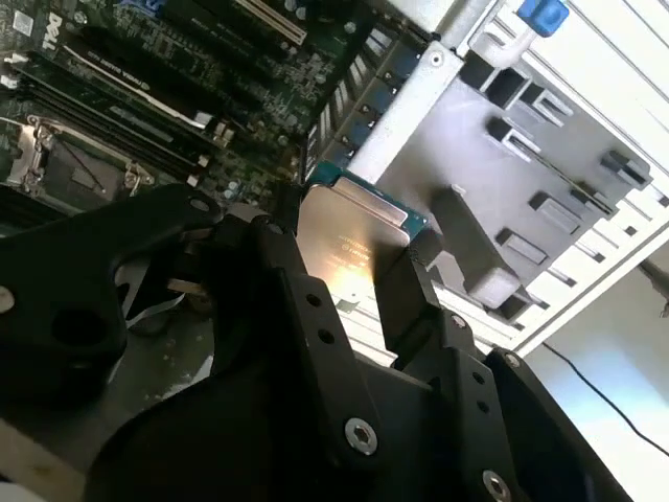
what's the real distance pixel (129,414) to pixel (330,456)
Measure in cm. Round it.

3 cm

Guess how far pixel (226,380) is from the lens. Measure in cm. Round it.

7 cm

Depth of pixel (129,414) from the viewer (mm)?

64 mm

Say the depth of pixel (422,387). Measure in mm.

90 mm

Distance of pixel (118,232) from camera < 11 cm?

yes

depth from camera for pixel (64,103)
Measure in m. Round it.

0.32 m

